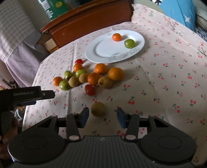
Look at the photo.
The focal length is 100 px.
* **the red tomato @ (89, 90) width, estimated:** 0.023 m
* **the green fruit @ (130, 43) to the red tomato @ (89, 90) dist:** 0.174 m
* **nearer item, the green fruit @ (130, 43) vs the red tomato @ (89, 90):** the red tomato
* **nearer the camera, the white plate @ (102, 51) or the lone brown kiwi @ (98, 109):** the lone brown kiwi
